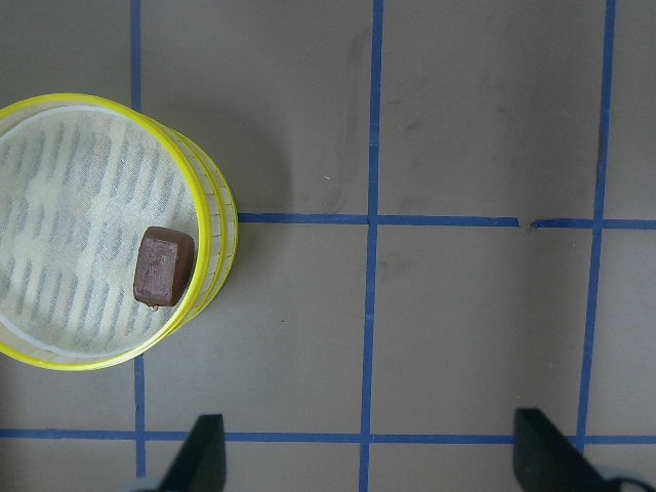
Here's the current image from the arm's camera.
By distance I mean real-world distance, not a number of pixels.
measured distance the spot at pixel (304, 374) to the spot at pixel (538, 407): 25.7cm
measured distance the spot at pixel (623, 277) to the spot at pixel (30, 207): 57.9cm
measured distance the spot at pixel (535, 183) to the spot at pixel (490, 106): 9.3cm
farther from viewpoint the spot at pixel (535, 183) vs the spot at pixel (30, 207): the spot at pixel (535, 183)
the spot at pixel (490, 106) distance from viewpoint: 48.2cm
